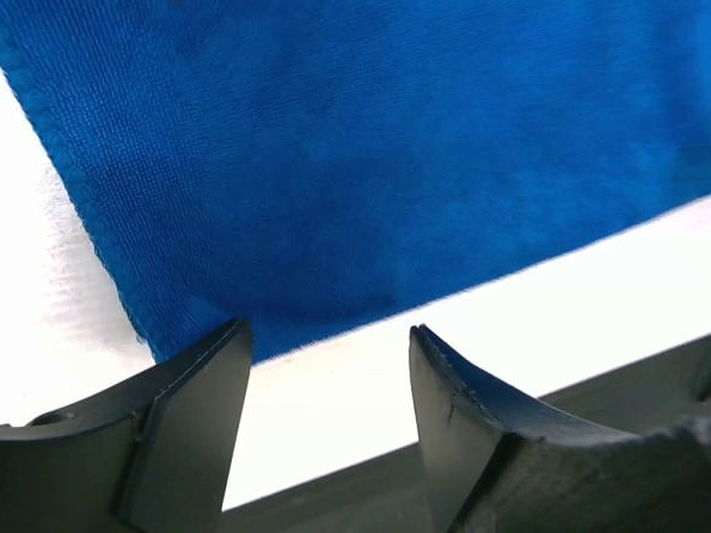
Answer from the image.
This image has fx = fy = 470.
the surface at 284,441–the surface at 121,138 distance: 149 millimetres
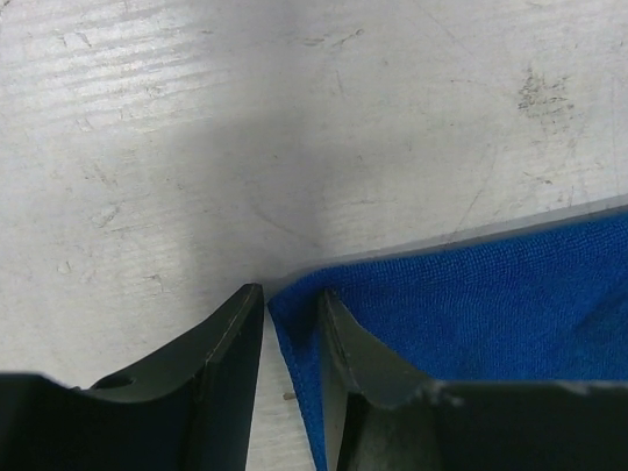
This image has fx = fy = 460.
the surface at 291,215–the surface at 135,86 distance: 57 millimetres
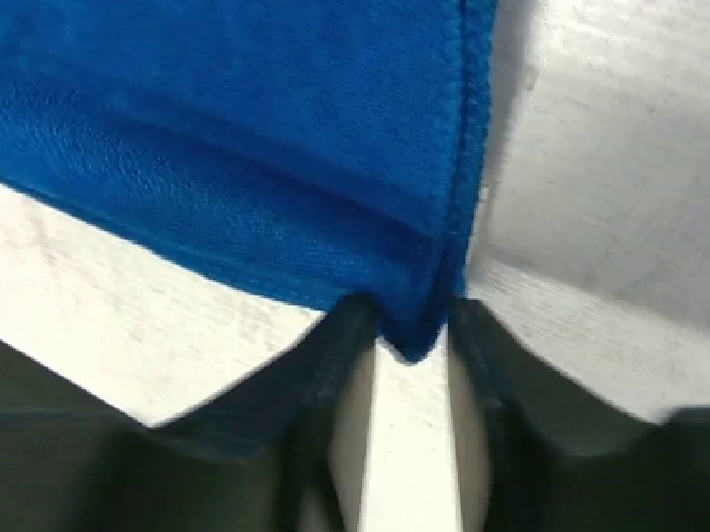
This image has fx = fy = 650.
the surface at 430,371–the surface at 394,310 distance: 50 millimetres
